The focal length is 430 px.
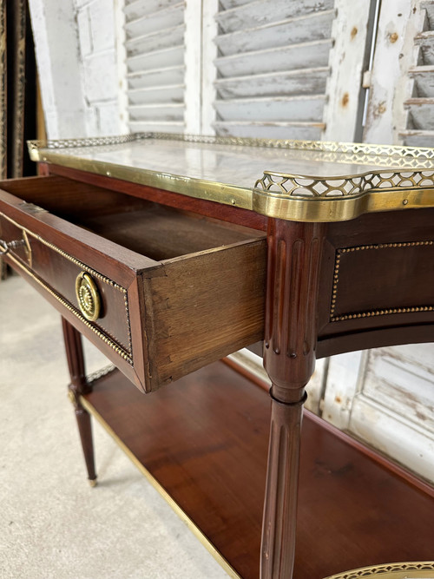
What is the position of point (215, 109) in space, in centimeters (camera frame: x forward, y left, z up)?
(127, 0, 53)

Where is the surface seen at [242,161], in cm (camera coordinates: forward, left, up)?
(73, -4, 22)

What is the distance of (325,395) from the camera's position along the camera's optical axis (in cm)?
116

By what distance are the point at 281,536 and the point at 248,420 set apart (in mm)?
507

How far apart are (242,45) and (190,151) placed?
17.0 inches

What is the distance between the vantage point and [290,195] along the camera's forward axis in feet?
1.34

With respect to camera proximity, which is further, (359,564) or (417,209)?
(359,564)

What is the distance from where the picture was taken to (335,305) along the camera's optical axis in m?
0.51

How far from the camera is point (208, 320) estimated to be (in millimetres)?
454

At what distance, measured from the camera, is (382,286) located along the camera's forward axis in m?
0.53

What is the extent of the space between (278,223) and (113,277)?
0.18 m

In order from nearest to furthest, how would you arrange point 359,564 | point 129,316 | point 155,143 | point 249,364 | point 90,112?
point 129,316 < point 359,564 < point 155,143 < point 249,364 < point 90,112

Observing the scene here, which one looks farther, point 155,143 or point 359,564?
point 155,143

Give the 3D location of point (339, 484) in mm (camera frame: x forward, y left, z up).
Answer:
(865, -248, -395)

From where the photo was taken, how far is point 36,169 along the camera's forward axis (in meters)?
2.54

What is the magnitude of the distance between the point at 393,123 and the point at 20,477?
127 cm

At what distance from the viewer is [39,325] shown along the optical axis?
206cm

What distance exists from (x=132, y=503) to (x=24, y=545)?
10.0 inches

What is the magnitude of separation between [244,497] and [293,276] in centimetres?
58

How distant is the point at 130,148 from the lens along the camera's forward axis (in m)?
1.02

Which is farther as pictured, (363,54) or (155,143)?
(155,143)

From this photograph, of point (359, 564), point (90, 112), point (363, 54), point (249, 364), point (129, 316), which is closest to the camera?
point (129, 316)

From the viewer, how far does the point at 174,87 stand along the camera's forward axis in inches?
55.9
